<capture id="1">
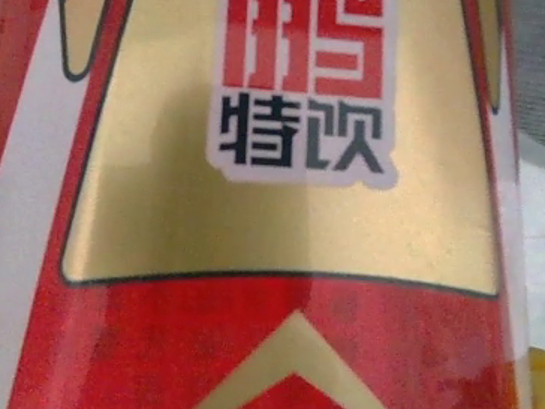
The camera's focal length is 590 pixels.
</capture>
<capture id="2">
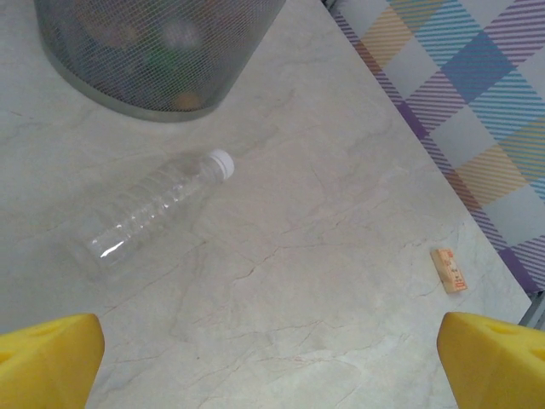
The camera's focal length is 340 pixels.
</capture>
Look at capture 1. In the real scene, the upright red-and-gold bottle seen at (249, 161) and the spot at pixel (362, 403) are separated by 2.2 cm, point to point.
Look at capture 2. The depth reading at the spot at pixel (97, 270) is 26.4 cm.
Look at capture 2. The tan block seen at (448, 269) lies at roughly 45.3 cm from the camera.
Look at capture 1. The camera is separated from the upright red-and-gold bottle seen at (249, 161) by 5.1 cm.
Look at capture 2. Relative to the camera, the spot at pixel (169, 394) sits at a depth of 24.7 cm.
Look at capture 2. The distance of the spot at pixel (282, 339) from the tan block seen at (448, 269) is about 27.7 cm.
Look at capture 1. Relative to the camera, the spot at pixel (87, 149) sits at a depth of 5.1 cm.
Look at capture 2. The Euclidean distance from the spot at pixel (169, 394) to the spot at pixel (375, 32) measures 75.6 cm.
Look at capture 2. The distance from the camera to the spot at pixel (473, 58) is 59.0 cm.
